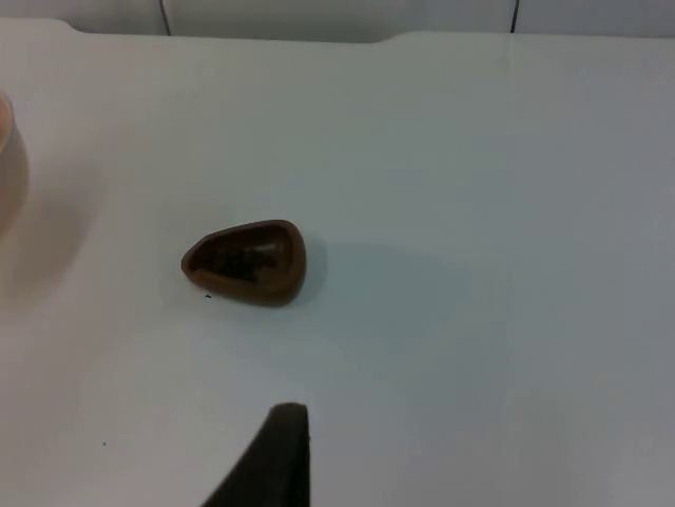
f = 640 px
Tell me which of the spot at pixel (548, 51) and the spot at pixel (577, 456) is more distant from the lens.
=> spot at pixel (548, 51)
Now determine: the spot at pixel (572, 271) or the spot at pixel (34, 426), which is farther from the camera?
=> spot at pixel (572, 271)
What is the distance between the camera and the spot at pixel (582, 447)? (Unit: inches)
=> 15.8
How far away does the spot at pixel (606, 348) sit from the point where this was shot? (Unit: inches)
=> 17.6
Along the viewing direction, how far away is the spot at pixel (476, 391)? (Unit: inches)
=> 16.9
